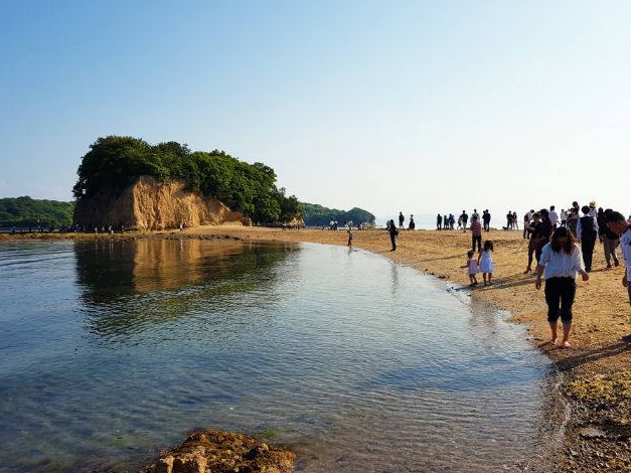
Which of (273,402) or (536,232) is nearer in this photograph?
(273,402)

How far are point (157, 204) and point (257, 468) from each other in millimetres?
72372

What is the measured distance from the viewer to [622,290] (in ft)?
45.1

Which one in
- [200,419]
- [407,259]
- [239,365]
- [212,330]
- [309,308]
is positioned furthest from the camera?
[407,259]

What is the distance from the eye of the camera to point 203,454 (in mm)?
5211

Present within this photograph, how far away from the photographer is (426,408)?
6.63 m

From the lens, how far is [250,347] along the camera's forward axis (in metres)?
10.2

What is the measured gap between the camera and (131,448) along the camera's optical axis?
5.79m

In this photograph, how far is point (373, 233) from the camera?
5805 centimetres

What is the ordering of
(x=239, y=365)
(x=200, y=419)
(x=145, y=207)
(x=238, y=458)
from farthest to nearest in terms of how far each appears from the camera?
1. (x=145, y=207)
2. (x=239, y=365)
3. (x=200, y=419)
4. (x=238, y=458)

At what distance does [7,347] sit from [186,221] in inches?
2606

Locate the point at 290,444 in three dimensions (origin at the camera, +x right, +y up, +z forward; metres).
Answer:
(-0.31, -2.54, 5.69)

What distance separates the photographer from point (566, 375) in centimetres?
753

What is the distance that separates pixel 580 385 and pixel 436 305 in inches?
295

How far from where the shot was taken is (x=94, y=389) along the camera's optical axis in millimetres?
8006

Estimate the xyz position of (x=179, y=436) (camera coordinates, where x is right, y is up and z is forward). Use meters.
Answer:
(-1.75, -2.58, 6.05)

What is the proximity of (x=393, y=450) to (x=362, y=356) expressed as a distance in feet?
12.4

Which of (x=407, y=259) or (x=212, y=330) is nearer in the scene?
(x=212, y=330)

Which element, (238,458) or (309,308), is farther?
(309,308)

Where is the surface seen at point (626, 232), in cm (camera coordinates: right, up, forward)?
(587, 6, 860)

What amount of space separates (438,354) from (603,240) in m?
13.2

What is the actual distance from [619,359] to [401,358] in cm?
375

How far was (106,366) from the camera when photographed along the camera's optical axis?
30.4ft
